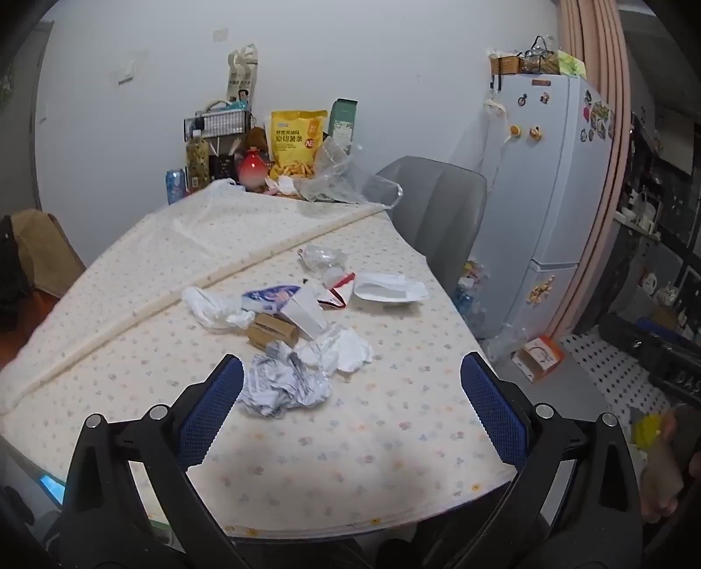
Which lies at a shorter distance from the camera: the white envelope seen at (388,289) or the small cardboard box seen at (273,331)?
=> small cardboard box
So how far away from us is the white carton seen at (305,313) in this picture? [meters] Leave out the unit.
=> 0.273
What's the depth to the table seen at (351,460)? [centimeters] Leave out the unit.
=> 18.4
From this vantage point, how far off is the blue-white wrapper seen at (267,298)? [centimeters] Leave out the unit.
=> 28.9
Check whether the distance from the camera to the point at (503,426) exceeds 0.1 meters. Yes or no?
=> no
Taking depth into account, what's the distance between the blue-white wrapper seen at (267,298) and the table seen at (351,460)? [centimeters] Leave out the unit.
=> 18.9
